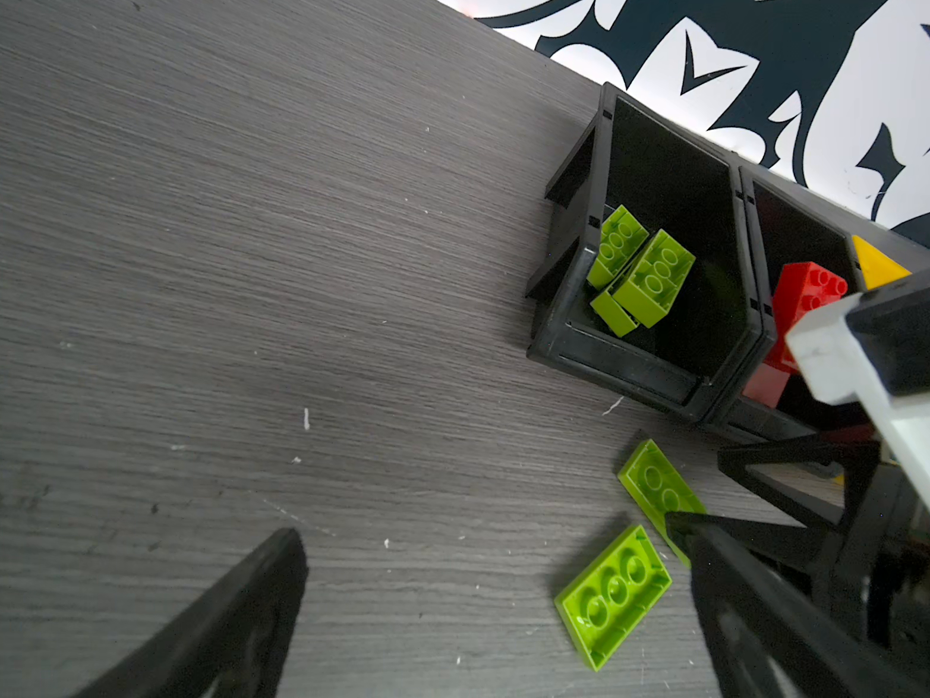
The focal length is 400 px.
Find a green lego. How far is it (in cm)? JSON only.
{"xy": [607, 600], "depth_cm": 20.8}
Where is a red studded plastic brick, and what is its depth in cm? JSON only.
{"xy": [809, 288], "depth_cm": 25.3}
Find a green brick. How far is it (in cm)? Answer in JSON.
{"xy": [651, 478], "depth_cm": 24.9}
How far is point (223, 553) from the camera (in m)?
0.17
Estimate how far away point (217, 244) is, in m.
0.21
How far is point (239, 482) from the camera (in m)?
0.18
